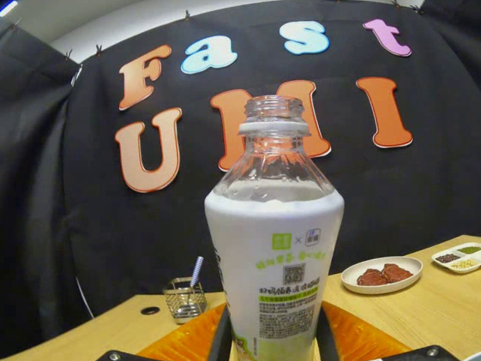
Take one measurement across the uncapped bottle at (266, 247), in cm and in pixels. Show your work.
True size ≈ 4.9 cm
Edge pixels: (217, 257), (338, 234)
Size in the image = √((338 - 217)² + (257 - 234)²) = 123 px
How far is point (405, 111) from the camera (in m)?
0.699
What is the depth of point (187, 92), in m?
0.725
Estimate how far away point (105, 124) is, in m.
0.741
